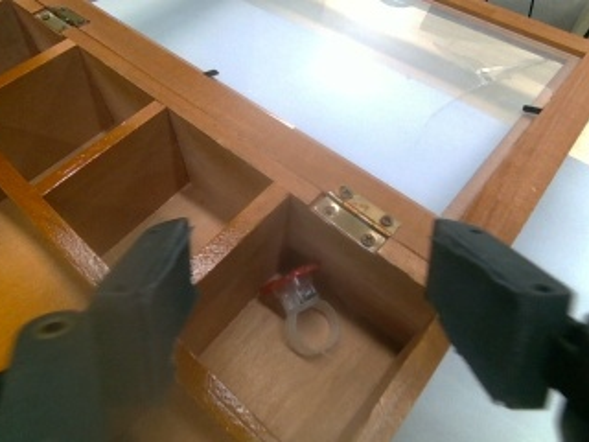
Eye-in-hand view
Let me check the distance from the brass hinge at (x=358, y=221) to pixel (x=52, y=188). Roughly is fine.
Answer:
~10cm
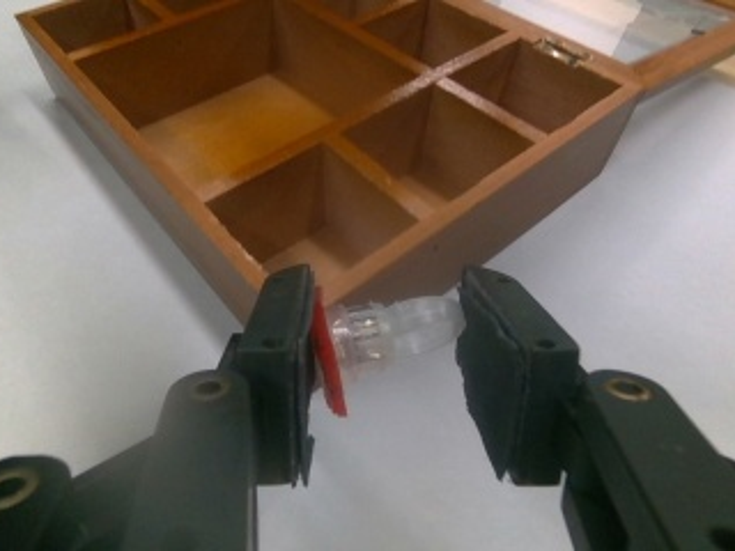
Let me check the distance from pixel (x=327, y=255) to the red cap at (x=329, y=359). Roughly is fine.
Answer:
~14cm
